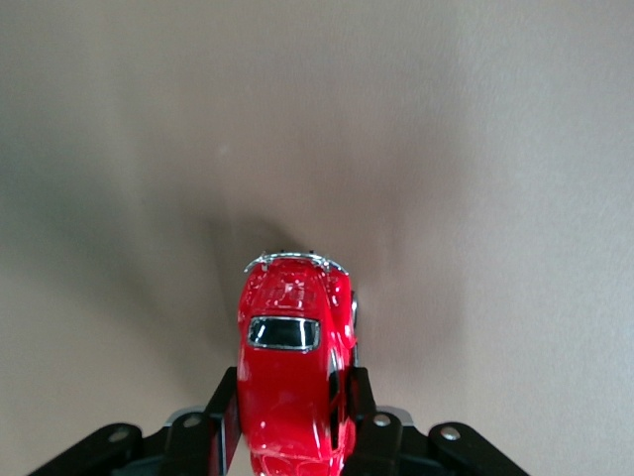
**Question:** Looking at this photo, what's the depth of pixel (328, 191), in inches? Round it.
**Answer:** The camera is 6 inches from pixel (328, 191).

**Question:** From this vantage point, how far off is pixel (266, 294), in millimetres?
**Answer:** The depth is 138 millimetres.

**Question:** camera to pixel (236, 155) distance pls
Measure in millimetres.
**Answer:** 148 millimetres from the camera.

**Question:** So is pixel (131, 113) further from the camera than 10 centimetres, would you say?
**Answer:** Yes.

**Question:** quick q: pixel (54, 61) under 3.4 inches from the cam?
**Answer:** No.

